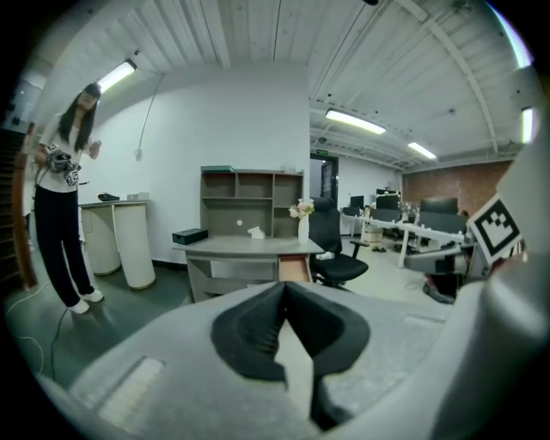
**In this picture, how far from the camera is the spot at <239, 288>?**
Along the camera's viewing axis, the spot at <239, 288> is 100.7 centimetres out.

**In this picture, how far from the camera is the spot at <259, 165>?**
Along the camera's viewing axis, the spot at <259, 165> is 113.1 centimetres out.

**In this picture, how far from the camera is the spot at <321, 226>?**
Along the camera's viewing axis, the spot at <321, 226> is 149.5 centimetres out.

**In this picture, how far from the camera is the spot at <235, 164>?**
Along the camera's viewing axis, the spot at <235, 164> is 110.8 centimetres out.

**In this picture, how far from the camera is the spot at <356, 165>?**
Along the camera's viewing axis, the spot at <356, 165> is 371.9 centimetres out.

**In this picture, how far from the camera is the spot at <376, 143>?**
Along the camera's viewing axis, the spot at <376, 143> is 269.4 centimetres out.

